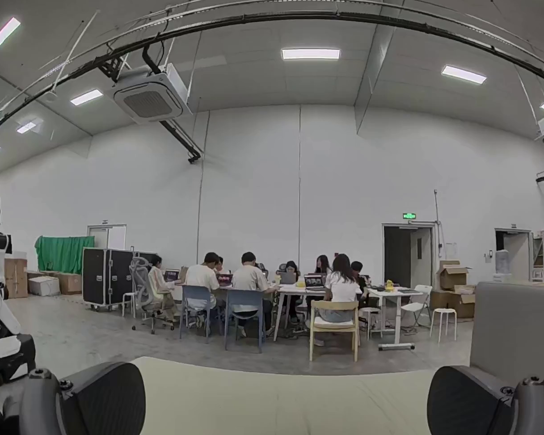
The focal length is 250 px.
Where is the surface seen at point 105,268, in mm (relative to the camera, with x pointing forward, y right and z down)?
(4320, -3343, 915)

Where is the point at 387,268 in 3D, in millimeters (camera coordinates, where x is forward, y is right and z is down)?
(6262, 3099, 1321)

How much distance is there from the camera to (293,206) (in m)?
6.260

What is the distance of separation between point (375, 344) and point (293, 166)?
4.687 m

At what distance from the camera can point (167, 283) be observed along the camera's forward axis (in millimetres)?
3823

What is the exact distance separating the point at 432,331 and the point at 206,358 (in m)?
3.468

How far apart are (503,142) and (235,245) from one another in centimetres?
915.6

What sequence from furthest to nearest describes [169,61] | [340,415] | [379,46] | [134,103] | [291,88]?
[291,88], [169,61], [379,46], [134,103], [340,415]

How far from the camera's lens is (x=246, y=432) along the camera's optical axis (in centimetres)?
67.2

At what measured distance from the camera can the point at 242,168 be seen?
21.625 feet

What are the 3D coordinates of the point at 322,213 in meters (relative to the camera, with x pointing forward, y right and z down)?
(6.156, 1.247, -0.119)

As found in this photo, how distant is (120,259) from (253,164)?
3.955 m

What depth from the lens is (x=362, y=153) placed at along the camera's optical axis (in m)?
6.333

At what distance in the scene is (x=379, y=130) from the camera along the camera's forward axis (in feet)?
20.989

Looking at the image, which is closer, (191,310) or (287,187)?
(191,310)

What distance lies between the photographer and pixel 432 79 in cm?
487.9

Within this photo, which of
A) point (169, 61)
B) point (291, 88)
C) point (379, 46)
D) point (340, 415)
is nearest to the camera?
point (340, 415)

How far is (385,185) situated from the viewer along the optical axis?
611.9 cm

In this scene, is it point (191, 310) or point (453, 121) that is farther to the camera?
point (453, 121)

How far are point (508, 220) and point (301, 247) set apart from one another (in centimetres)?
656.6

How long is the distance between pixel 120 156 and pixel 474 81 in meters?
10.208

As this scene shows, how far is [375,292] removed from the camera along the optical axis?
3.091 meters

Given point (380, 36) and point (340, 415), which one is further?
point (380, 36)
